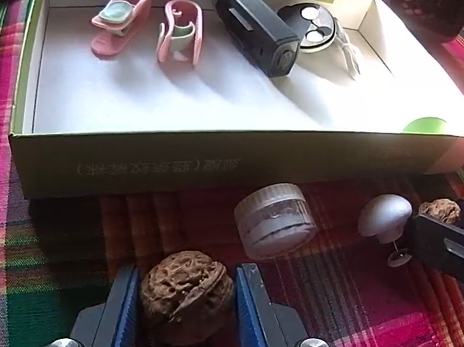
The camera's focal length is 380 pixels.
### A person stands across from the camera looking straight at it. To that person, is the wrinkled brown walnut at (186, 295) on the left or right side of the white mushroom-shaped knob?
right

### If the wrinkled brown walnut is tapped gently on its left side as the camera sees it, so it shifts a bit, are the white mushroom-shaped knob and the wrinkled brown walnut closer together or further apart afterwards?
closer together

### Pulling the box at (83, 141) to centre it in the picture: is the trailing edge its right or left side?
left

